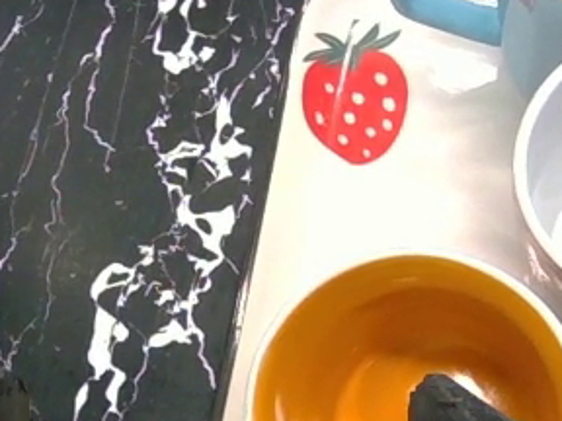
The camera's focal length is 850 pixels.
- I'd like the distance from the camera to pixel (211, 285).
(A) 36.4 cm
(B) 13.3 cm
(C) 22.0 cm
- A
- How far back from the lens is pixel (410, 151)?
(A) 148.9 cm
(B) 72.9 cm
(C) 17.5 cm
(D) 35.7 cm
- D
- Next, the distance between pixel (438, 338) and pixel (410, 151).
(A) 13.3 cm
(B) 8.1 cm
(C) 21.9 cm
(D) 4.9 cm
- A
- Give me the depth of pixel (404, 135).
(A) 77.9 cm
(B) 36.0 cm
(C) 168.8 cm
(D) 16.6 cm
- B
- What is the Euclidean distance between pixel (211, 285) and pixel (404, 135)?
(A) 10.3 cm
(B) 21.4 cm
- A
